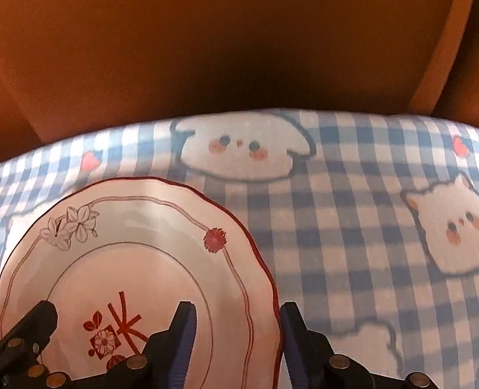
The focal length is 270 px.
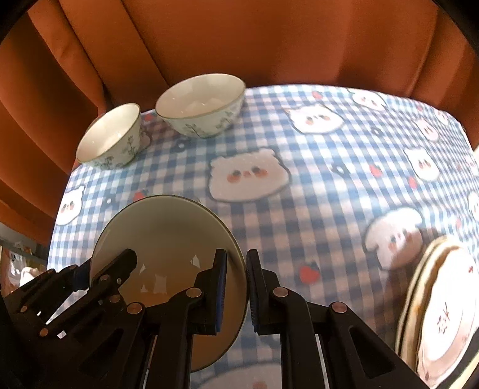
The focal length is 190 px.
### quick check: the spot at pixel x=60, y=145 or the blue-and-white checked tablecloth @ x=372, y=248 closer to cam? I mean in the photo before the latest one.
The blue-and-white checked tablecloth @ x=372, y=248.

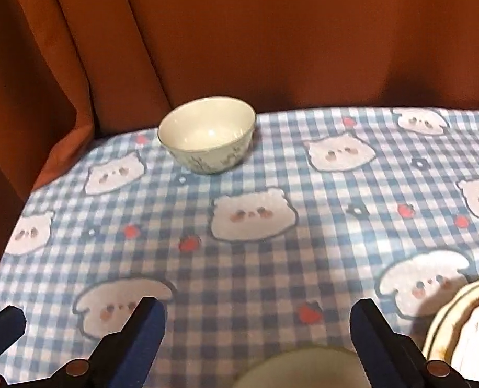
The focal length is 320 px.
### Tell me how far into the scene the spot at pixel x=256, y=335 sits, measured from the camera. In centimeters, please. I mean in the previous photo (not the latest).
Approximately 14.7 centimetres.

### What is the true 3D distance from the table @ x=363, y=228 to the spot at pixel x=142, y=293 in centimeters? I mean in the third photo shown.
Approximately 25.4 centimetres.

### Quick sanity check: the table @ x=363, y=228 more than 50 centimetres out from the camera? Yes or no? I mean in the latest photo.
No.

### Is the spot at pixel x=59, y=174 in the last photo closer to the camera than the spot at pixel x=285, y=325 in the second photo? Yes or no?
No.

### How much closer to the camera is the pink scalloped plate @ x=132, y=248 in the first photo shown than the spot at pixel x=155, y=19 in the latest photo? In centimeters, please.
23.8 centimetres.

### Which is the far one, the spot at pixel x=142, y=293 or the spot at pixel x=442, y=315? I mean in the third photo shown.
The spot at pixel x=142, y=293.

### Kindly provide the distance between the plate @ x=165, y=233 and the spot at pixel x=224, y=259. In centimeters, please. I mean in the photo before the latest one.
Approximately 6.3 centimetres.

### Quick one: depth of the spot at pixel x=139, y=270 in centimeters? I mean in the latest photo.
Approximately 34.3 centimetres.

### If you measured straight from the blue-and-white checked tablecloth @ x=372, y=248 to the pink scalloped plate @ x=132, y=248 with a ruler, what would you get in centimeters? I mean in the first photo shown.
Approximately 14.6 centimetres.

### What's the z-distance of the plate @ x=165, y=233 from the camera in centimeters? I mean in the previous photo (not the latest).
Approximately 14.1 centimetres.

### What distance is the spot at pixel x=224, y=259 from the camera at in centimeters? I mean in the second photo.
Approximately 10.4 centimetres.

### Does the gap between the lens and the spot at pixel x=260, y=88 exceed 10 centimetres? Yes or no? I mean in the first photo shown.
Yes.

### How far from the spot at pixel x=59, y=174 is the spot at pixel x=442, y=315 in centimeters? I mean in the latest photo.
Approximately 56.0 centimetres.

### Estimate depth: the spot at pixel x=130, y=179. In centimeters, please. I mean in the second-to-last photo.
Approximately 25.9 centimetres.

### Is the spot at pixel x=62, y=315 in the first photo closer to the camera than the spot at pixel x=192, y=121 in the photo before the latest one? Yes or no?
Yes.

